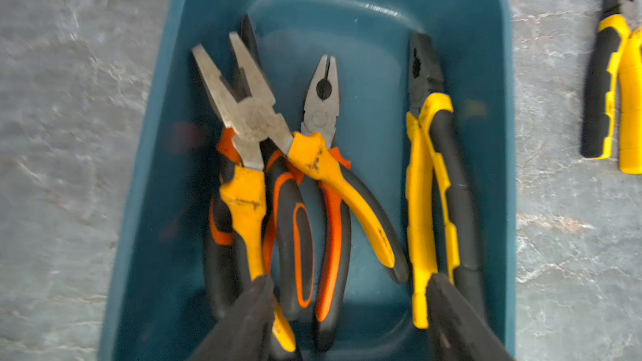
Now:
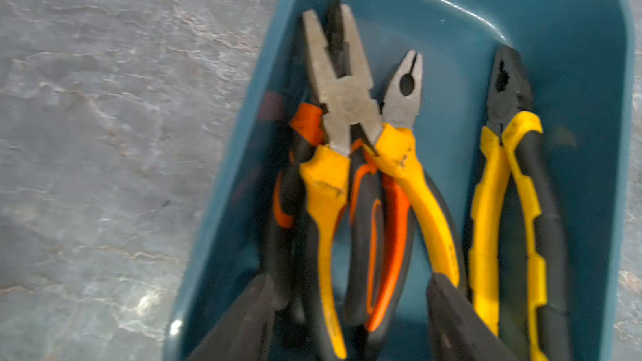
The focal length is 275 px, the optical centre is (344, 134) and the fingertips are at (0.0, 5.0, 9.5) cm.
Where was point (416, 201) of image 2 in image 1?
[342, 195]
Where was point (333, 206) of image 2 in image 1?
[253, 219]
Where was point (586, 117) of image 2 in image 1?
[483, 89]
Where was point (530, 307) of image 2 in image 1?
[449, 269]
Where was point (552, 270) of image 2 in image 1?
[462, 235]
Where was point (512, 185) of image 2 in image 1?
[432, 163]
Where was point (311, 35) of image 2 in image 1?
[204, 69]
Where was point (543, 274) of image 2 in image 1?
[455, 239]
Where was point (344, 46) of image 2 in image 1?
[240, 71]
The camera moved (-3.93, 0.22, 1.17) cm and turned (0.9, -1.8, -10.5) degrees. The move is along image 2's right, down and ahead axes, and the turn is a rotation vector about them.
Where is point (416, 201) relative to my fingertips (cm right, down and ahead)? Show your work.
In image 1: (342, 195)
Lens distortion: small
Corrected for the turn = (342, 195) rotated by (-0.9, 1.8, 10.5) degrees = (339, 199)
Disparity in x = 339 - 416 = -77 px
Pixels from centre = 339 - 344 = -5 px
Depth = (focal length * move right - pixels from centre * move ahead) / disparity = (275 * (-3.93) - (-5) * 1.17) / (-77) = (-1080.75 - (-5.85)) / (-77) = -1074.9 / (-77) = 14.0 cm
Right of the camera: about 3.7 cm
Down from the camera: about 3.2 cm
From the fingertips = (right, down, depth) - fingertips = (3.7, 3.2, 14.0) - (0.0, 5.0, 9.5) = (3.7, -1.8, 4.5) cm
Between the fingers? no
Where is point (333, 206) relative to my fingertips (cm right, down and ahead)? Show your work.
In image 1: (253, 219)
Lens distortion: small
Corrected for the turn = (253, 219) rotated by (-0.9, 1.8, 10.5) degrees = (248, 206)
Disparity in x = 248 - 333 = -85 px
Pixels from centre = 248 - 344 = -96 px
Depth = (focal length * move right - pixels from centre * move ahead) / disparity = (275 * (-3.93) - (-96) * 1.17) / (-85) = (-1080.75 - (-112.32)) / (-85) = -968.43 / (-85) = 11.4 cm
Right of the camera: about -0.4 cm
Down from the camera: about 2.8 cm
From the fingertips = (right, down, depth) - fingertips = (-0.4, 2.8, 11.4) - (0.0, 5.0, 9.5) = (-0.4, -2.2, 1.9) cm
Between the fingers? no
